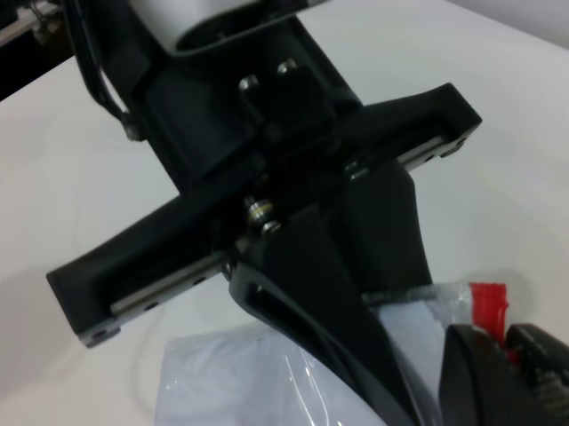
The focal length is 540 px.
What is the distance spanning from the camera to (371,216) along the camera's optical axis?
0.509 ft

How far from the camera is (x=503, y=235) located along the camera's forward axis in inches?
11.92

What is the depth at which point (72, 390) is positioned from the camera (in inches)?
13.48

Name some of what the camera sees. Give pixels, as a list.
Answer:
- red zipper [489, 306]

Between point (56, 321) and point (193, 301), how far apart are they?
108 millimetres

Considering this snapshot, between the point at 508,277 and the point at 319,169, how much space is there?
173 millimetres

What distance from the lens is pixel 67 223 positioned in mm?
448

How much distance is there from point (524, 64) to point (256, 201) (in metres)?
0.304

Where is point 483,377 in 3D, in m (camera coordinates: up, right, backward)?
(-0.029, 0.037, -0.099)

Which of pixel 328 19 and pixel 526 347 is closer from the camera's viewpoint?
pixel 526 347

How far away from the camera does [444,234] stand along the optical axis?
316 mm

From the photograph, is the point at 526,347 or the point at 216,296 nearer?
the point at 526,347

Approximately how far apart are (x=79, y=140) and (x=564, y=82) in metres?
0.411

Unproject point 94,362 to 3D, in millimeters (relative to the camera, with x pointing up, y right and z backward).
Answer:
(-93, -118, -349)

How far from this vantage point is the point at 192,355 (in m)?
0.328

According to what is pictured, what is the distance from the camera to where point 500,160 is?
0.334 metres

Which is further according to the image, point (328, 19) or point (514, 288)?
point (328, 19)

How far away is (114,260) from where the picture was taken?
0.429 ft
